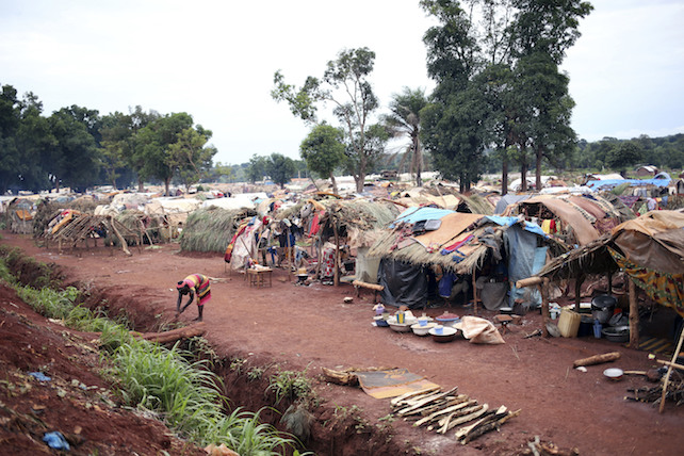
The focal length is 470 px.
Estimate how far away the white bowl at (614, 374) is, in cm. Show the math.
Edge pixels: (603, 373), (624, 373)
Physical size ≈ 30.1 cm
Size in the image = 624 - 603 = 21 px
Depth = focal length · physical size / size in the image = 470 · 30.1 / 21 = 673.7 cm
